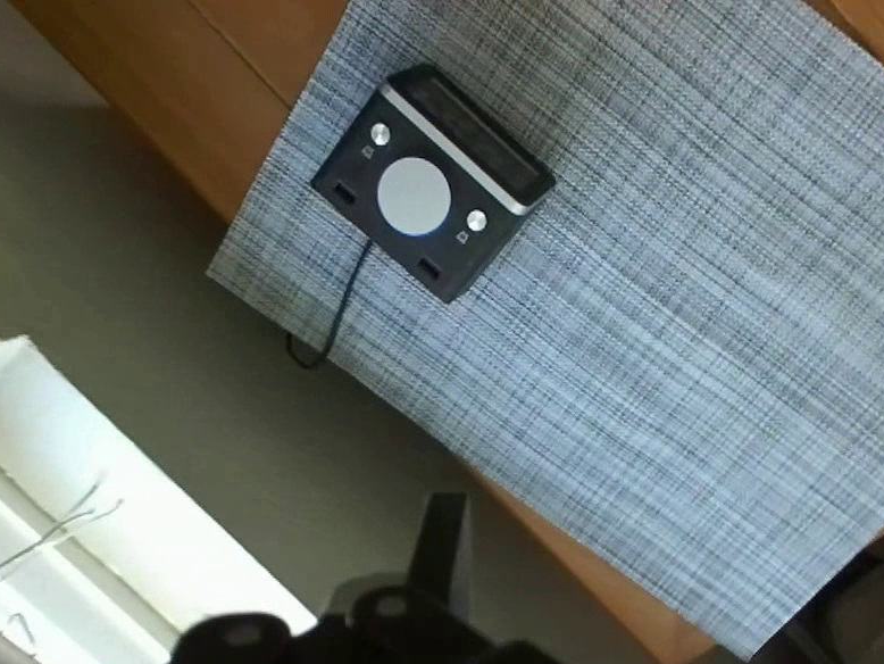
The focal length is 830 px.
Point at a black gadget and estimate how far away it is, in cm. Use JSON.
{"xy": [430, 177], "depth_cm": 43.4}
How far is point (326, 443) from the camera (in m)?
0.602
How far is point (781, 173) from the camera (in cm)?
47.3
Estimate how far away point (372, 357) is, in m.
0.545
